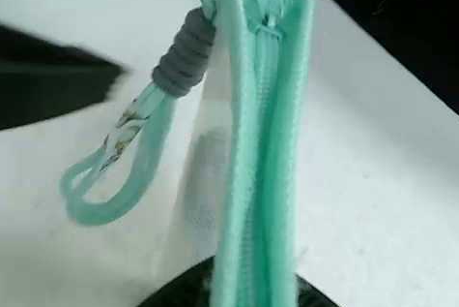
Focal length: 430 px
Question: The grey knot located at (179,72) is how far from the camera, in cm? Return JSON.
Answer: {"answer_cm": 14.9}

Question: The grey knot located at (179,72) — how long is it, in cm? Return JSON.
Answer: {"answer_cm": 2.8}

